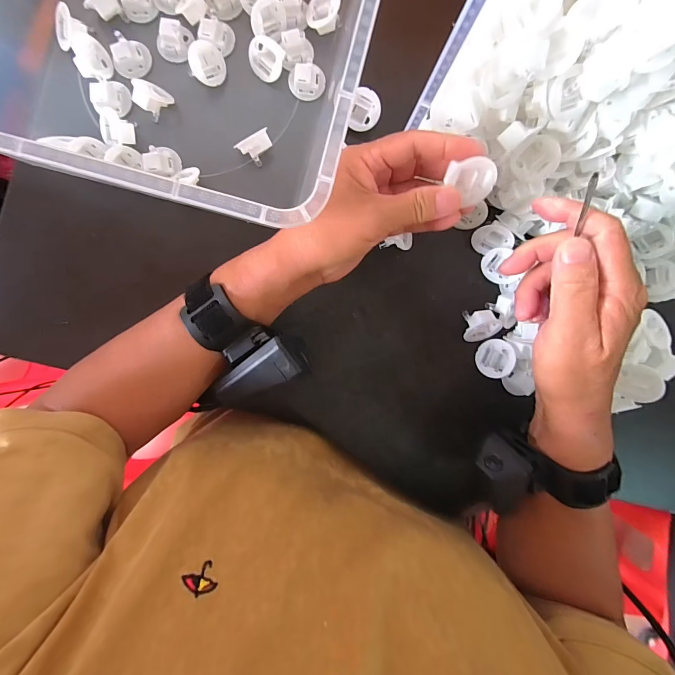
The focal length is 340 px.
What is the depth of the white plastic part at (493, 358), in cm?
29.9
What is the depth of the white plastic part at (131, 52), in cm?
30.0
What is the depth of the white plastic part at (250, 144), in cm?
29.6
